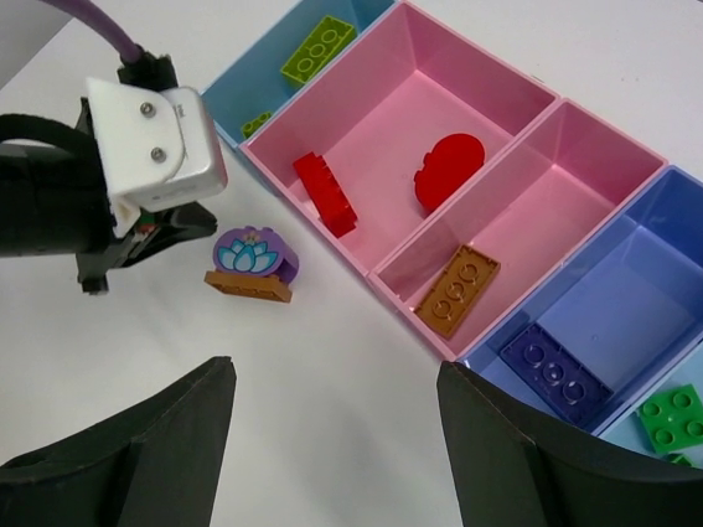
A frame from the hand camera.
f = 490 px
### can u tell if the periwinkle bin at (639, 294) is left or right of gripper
right

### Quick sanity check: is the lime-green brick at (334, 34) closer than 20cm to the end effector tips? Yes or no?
No.

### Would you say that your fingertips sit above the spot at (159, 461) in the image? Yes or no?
Yes.

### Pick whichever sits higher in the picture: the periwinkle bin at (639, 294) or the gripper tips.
The periwinkle bin at (639, 294).

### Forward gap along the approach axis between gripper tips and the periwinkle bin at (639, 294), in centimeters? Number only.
12.8

